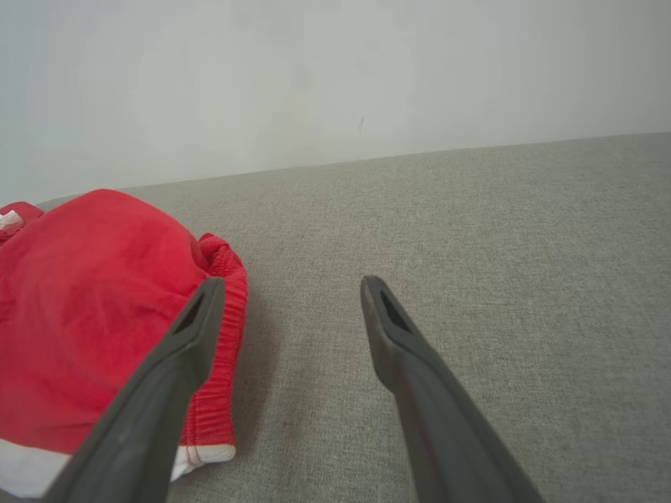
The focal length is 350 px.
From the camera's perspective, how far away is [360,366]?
168 millimetres

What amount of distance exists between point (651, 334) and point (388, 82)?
42.9cm

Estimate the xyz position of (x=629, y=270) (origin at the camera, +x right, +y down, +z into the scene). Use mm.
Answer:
(156, 10, 189)

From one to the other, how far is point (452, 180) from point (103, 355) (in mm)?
278

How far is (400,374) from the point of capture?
7.8cm

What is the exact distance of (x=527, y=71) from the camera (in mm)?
450

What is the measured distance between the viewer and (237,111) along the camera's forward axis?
0.543m

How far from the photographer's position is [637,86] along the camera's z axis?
17.06 inches

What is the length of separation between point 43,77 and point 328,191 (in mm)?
614

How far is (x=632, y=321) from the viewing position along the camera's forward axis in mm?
164

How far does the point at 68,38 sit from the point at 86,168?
0.760 feet

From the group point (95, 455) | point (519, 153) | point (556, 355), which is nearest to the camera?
point (95, 455)

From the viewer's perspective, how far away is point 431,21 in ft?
1.445

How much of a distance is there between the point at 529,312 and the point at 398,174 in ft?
0.623

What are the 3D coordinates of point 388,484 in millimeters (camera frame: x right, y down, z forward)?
(21, 91, 128)

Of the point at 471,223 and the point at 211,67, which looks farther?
the point at 211,67

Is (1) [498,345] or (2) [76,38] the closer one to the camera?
(1) [498,345]

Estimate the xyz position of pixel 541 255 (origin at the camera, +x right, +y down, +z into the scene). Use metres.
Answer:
(0.119, 0.003, 0.207)

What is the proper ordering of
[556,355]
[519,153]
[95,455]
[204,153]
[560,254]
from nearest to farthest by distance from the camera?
1. [95,455]
2. [556,355]
3. [560,254]
4. [519,153]
5. [204,153]

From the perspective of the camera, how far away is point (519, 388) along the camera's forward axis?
0.485ft

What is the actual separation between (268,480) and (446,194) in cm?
23.4

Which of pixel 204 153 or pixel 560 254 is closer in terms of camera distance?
pixel 560 254

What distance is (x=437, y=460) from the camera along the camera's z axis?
61 millimetres
